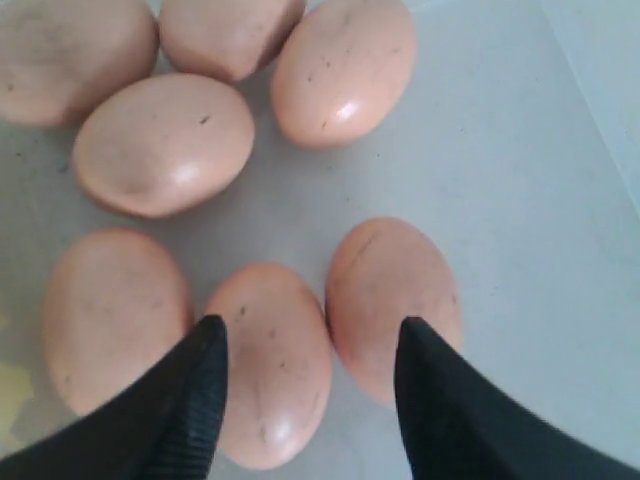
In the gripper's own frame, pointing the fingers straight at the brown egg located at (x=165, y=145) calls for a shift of 4.3 cm left and 4.2 cm up.
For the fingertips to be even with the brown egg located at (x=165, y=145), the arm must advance 3.9 cm.
